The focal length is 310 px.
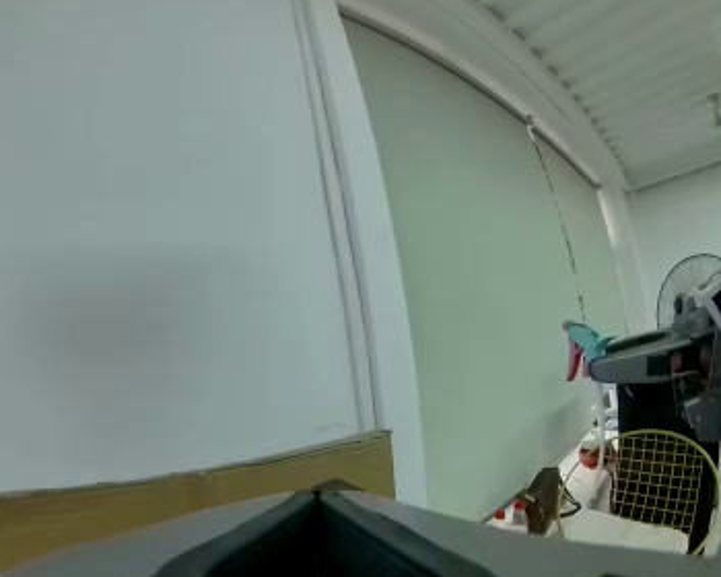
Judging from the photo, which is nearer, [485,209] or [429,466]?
[429,466]

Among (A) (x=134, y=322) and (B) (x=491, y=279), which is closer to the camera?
(A) (x=134, y=322)

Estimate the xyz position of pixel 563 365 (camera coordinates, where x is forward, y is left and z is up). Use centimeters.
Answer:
(155.1, -111.9, -38.5)

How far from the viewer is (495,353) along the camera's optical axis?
1132mm

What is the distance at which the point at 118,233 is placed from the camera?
0.371 metres

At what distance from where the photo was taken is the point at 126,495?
27.1cm

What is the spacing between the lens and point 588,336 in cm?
31.0

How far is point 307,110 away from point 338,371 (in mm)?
563

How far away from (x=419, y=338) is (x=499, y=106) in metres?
1.875

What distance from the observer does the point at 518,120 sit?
2.080 meters

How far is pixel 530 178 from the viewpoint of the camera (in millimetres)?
1845

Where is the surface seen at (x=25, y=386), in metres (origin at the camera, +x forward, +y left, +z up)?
(0.246, 0.421, -0.109)

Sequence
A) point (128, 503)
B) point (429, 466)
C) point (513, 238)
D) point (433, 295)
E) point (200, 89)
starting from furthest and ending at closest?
point (513, 238)
point (433, 295)
point (429, 466)
point (200, 89)
point (128, 503)

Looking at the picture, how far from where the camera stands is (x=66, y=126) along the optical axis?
0.352 metres

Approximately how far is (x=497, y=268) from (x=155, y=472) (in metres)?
1.325

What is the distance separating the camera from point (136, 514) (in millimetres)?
268

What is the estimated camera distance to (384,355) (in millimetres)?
554

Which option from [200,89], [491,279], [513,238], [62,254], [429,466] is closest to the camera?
[62,254]

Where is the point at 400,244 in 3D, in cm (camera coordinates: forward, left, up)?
(95.2, -12.2, 13.4)

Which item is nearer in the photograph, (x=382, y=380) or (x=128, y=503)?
(x=128, y=503)

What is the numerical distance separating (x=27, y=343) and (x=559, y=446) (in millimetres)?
1995

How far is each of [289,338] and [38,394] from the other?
0.374 m

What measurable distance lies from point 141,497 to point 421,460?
48.6 cm
